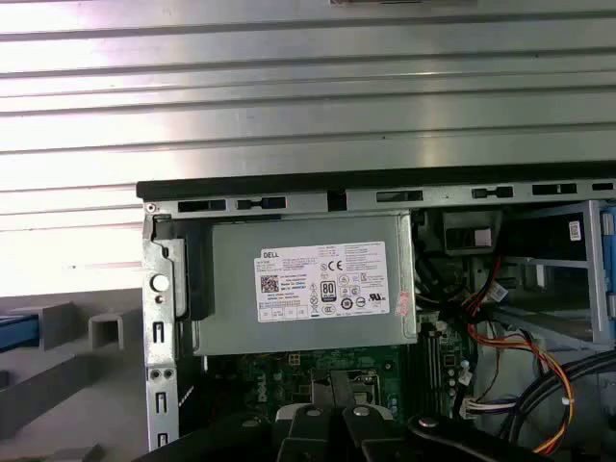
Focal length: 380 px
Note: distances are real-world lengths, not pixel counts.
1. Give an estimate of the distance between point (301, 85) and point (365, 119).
7.4 cm.
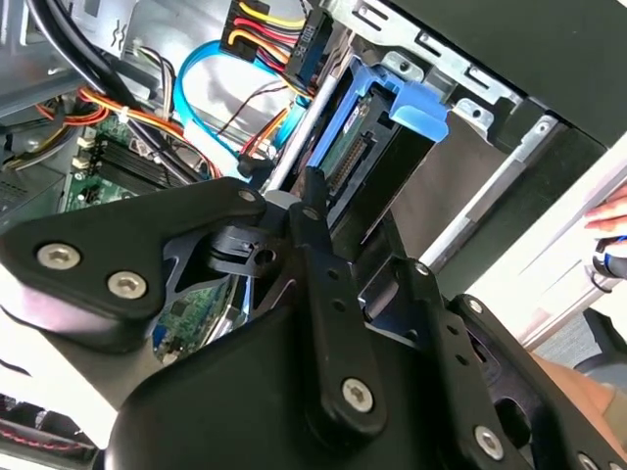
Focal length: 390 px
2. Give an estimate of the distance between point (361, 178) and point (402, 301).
4.7 cm.
